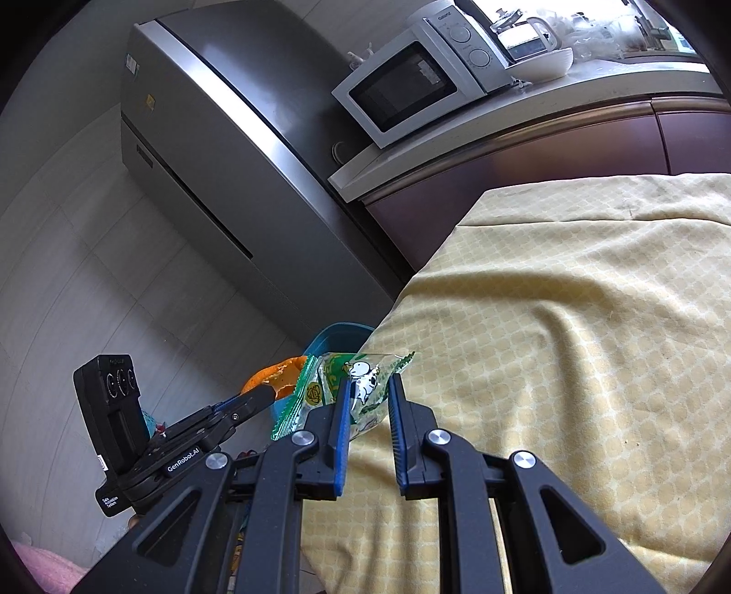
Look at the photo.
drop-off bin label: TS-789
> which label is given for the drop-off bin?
The drop-off bin label is TS-789.
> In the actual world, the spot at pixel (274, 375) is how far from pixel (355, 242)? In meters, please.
0.580 meters
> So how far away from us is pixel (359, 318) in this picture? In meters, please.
0.992 meters
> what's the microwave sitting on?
the kitchen counter
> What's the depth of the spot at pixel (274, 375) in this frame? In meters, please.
0.213 meters
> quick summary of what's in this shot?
A gripper holds a green and clear plastic wrapper beside a table with a yellow patterned cloth, with a grey fridge and a white microwave on a counter behind.
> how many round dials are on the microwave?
There are two round dials on the microwave.
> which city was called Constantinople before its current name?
Istanbul was formerly called Constantinople.
